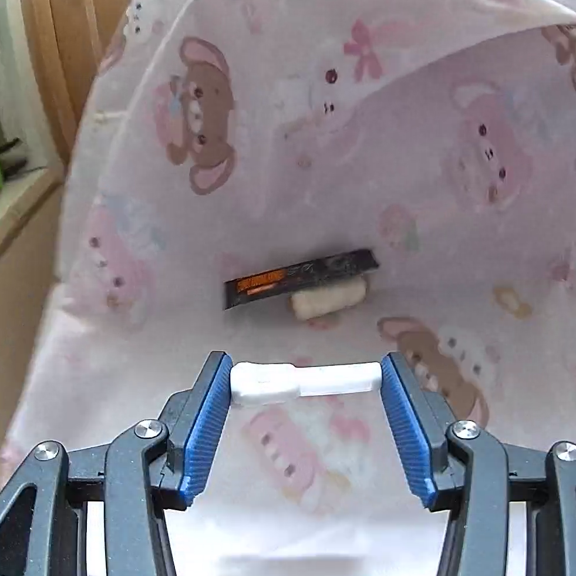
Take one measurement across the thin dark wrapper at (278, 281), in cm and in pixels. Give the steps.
Actual size ≈ 9.9 cm
Opposite edges: (225, 295), (374, 258)
Size in the image = √((374 − 225)² + (295 − 258)²) = 154 px
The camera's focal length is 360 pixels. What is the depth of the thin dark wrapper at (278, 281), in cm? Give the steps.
Distance = focal length × actual size ÷ size in the image = 360 × 9.9 ÷ 154 = 23.1 cm
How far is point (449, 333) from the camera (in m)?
0.221
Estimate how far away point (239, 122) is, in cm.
20.5
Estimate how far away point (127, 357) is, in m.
0.204
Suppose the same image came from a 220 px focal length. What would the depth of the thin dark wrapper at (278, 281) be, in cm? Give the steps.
Distance = focal length × actual size ÷ size in the image = 220 × 9.9 ÷ 154 = 14.1 cm
